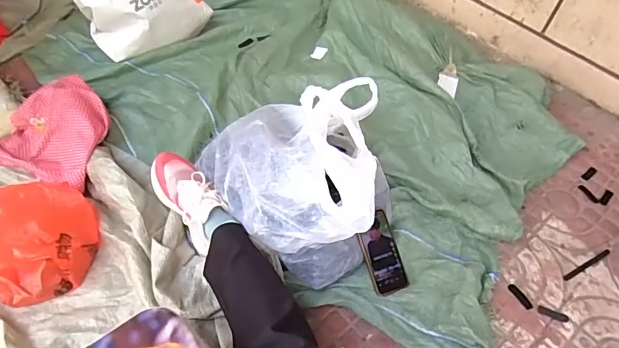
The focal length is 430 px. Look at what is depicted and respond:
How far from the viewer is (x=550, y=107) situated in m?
1.21

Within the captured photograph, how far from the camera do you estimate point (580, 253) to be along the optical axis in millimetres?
942

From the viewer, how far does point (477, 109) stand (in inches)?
46.25

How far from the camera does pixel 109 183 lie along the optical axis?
2.909 feet

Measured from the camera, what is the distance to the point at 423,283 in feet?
2.79

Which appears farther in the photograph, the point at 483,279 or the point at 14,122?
the point at 14,122

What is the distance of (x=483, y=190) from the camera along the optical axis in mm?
994

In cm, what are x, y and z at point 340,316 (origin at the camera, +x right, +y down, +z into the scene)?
(5.9, 27.1, 82.2)

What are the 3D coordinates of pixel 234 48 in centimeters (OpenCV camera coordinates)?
(-23.5, -39.4, 135.1)

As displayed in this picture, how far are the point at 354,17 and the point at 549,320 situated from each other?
967 mm

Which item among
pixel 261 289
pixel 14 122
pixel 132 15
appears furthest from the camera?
pixel 132 15

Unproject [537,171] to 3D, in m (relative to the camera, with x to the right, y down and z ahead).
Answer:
(0.565, -0.005, 1.070)

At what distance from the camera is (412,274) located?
87.4 centimetres

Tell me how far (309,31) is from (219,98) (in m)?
0.43

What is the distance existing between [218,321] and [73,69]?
876mm

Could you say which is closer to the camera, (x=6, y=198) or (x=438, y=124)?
(x=6, y=198)

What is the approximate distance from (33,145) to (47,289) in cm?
37.3

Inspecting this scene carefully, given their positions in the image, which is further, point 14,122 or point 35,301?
point 14,122

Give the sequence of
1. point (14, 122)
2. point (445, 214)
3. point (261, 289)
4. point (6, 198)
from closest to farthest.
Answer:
point (261, 289)
point (6, 198)
point (445, 214)
point (14, 122)

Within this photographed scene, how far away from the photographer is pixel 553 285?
0.90 m

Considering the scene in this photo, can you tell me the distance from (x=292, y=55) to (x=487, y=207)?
0.73 meters

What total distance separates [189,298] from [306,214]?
282 mm

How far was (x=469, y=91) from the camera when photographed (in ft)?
3.94
